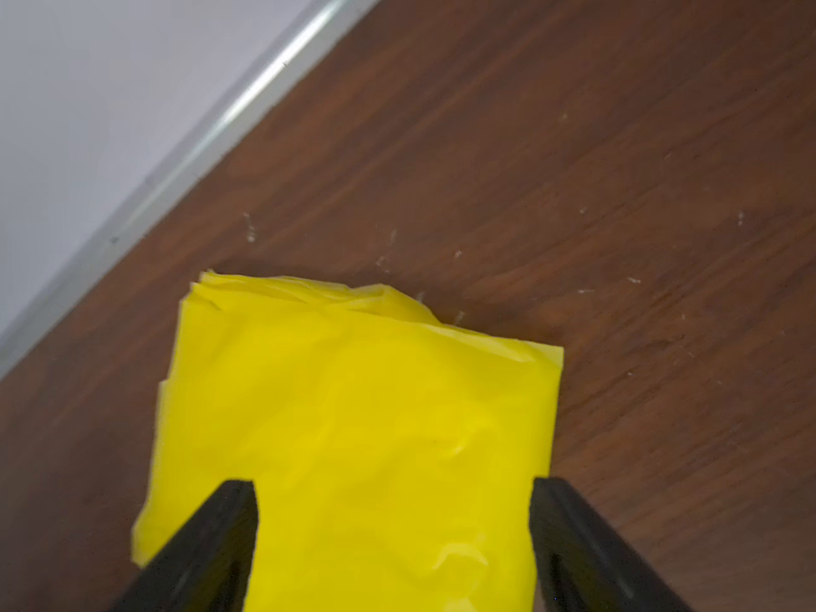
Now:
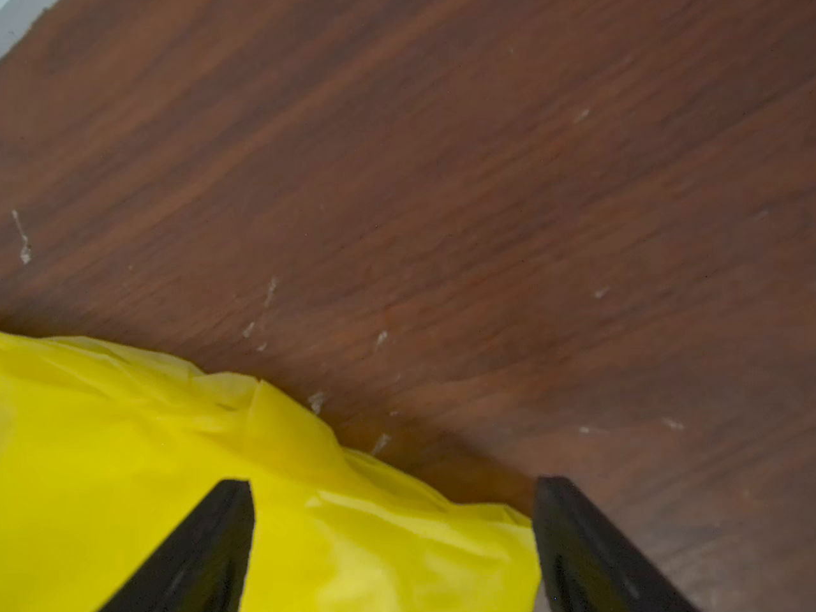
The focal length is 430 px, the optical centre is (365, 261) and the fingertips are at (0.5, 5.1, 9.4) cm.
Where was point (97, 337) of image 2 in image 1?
[292, 276]
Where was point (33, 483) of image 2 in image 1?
[255, 357]
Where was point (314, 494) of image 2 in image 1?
[420, 327]
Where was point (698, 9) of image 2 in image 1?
[621, 56]
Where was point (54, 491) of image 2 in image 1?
[268, 360]
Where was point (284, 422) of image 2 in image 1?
[403, 303]
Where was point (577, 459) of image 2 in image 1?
[579, 310]
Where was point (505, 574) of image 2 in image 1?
[535, 375]
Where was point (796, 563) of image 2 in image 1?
[719, 356]
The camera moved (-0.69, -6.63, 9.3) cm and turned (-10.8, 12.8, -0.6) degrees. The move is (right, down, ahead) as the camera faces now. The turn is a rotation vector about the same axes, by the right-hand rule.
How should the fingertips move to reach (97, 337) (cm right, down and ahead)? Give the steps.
Same point in image 1: (292, 276)
Lens distortion: small
With the camera's turn undone = (292, 276) rotated by (10.8, -12.8, 0.6) degrees = (186, 191)
Parallax in y = 191 - 337 = -146 px
Pixels from centre = 191 - 261 = -70 px
Depth = (focal length * move down - pixels from centre * move ahead) / parallax = (430 * (-6.63) - (-70) * 9.3) / (-146) = (-2850.9 - (-651)) / (-146) = -2199.9 / (-146) = 15.1 cm
Right of the camera ≈ -9.5 cm
Down from the camera ≈ 2.5 cm
Offset = (right, down, depth) - fingertips = (-9.5, 2.5, 15.1) - (0.5, 5.1, 9.4) = (-10.0, -2.6, 5.7) cm
Between the fingers? no
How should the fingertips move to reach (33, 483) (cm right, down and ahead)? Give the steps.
Same point in image 1: (255, 357)
Lens distortion: small
With the camera's turn undone = (255, 357) rotated by (10.8, -12.8, 0.6) degrees = (148, 277)
Parallax in y = 277 - 483 = -206 px
Pixels from centre = 277 - 261 = 16 px
Depth = (focal length * move down - pixels from centre * move ahead) / parallax = (430 * (-6.63) - 16 * 9.3) / (-206) = (-2850.9 - 148.8) / (-206) = -2999.7 / (-206) = 14.6 cm
Right of the camera ≈ -11.4 cm
Down from the camera ≈ 7.0 cm
Offset = (right, down, depth) - fingertips = (-11.4, 7.0, 14.6) - (0.5, 5.1, 9.4) = (-11.9, 1.9, 5.2) cm
Between the fingers? no
